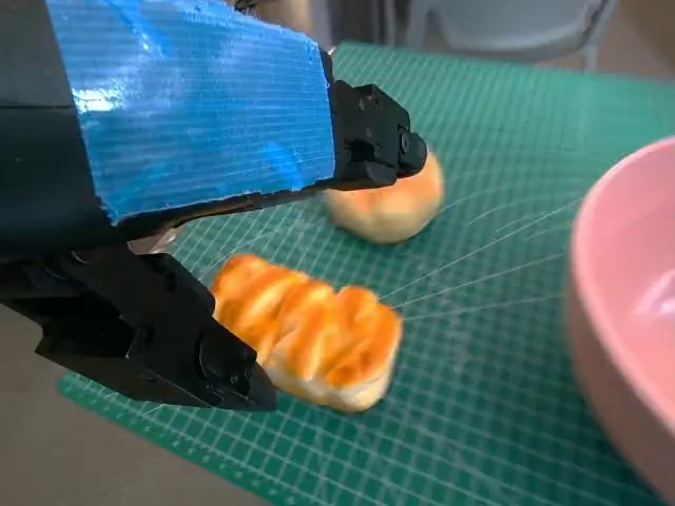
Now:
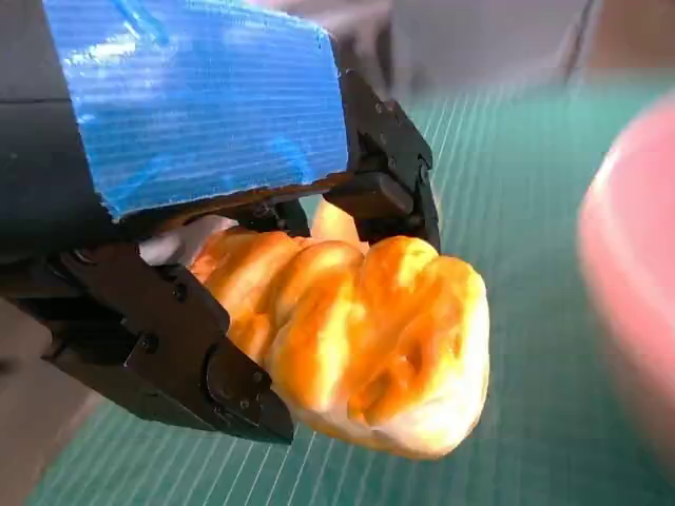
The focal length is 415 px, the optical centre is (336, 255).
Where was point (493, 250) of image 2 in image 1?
[476, 216]
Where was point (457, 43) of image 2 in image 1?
out of view
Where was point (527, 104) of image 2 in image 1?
[532, 77]
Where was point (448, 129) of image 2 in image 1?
[455, 88]
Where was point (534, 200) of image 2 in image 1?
[519, 176]
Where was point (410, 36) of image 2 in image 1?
out of view
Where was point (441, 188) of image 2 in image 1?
[439, 148]
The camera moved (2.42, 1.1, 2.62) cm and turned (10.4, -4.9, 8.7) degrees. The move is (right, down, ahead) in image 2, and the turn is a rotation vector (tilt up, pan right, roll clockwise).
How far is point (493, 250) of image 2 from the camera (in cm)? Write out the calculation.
Same point in image 1: (476, 216)
Lens distortion: small
With the camera's turn undone = (476, 216) rotated by (-10.4, 4.9, -8.7) degrees = (514, 267)
Parallax in x = 514 - 493 = 21 px
Pixels from centre = 514 - 336 = 178 px
Depth = (focal length · move right - pixels from centre · move ahead) / parallax = (415 · 2.42 - 178 · 2.62) / 21 = (1004.3 - 466.36) / 21 = 537.94 / 21 = 25.6 cm
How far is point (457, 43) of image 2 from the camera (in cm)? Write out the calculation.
Same point in image 1: out of view, so can't triangulate
Depth ≈ 82.0 cm
